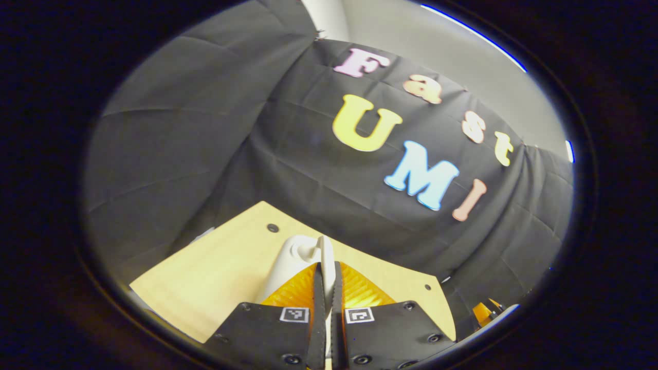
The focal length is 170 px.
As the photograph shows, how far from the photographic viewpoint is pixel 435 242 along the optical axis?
875 mm

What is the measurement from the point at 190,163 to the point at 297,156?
0.72 metres

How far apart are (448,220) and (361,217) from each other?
61.4 centimetres

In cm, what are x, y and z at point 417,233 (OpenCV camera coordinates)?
(59.3, 33.4, 94.9)

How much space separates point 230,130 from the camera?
922 millimetres

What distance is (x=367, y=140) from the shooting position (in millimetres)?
937

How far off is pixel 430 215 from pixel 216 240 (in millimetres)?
1176

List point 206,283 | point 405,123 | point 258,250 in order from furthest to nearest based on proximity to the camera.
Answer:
point 405,123 > point 258,250 > point 206,283

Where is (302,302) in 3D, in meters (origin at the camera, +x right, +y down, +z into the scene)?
(-0.016, 0.079, 0.078)

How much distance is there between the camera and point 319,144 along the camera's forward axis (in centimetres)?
100.9

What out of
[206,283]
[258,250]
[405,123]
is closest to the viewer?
[206,283]

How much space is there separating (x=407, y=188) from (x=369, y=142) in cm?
39.6

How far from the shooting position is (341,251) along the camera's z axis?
79.0cm

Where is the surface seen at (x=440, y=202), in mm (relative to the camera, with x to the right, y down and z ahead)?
(725, 93, 886)

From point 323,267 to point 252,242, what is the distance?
0.58 metres

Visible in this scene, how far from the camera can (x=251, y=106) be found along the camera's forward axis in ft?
3.09

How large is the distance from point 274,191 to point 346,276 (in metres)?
1.08

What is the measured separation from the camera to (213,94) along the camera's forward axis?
23.20 inches

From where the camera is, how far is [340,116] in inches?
37.32

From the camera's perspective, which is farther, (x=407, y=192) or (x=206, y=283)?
(x=407, y=192)

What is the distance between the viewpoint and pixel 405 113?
2.757ft
